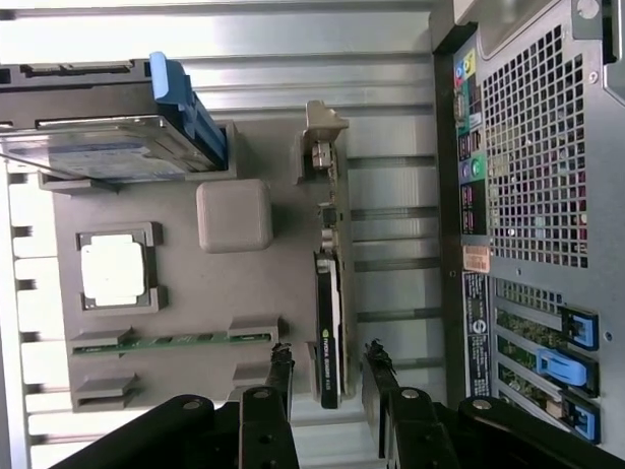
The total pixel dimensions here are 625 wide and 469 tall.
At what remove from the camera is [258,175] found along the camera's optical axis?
30.0 centimetres

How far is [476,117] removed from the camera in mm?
265

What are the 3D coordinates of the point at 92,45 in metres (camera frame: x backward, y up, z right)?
(-0.299, 0.142, -0.165)

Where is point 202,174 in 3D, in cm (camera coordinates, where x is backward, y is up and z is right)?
(-26.5, 4.0, -7.3)

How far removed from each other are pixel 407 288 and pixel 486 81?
0.509 feet

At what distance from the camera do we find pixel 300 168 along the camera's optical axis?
0.28 m

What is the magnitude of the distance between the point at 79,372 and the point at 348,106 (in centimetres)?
28.4

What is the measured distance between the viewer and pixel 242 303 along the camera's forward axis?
299mm

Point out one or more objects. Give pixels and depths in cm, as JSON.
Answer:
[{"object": "gpu", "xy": [332, 298], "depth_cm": 22.7}, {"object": "black cooler block", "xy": [328, 344], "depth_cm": 22.9}, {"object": "silvery bracket", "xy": [323, 137], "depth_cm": 20.5}]

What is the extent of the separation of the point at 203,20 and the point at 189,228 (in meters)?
0.16

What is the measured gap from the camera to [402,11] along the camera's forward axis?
1.010 feet

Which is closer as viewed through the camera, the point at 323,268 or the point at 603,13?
the point at 603,13

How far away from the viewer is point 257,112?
1.001 ft

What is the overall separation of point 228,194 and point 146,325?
18.3cm

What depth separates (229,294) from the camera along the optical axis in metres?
0.30

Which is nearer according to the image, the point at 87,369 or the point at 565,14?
the point at 565,14

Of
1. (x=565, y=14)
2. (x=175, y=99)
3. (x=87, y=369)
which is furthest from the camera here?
(x=87, y=369)

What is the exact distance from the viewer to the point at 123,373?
29.3 centimetres
